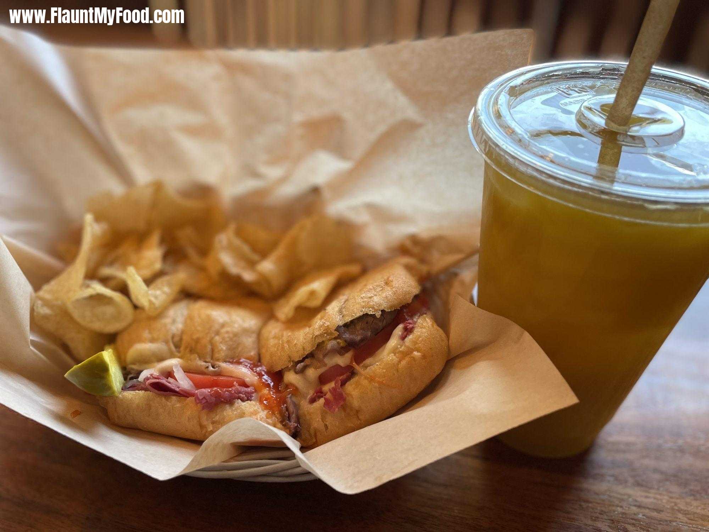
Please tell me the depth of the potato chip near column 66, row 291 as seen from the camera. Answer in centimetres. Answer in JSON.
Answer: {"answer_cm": 42.3}
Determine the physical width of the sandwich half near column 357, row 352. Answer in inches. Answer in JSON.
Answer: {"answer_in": 2.9}
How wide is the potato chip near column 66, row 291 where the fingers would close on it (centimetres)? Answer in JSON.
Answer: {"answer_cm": 4.0}
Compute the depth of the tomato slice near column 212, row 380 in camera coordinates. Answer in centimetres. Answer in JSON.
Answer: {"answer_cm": 39.1}
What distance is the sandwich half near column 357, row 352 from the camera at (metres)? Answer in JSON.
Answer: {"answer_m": 0.384}
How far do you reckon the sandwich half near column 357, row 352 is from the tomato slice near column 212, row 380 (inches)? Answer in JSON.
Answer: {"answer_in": 2.6}
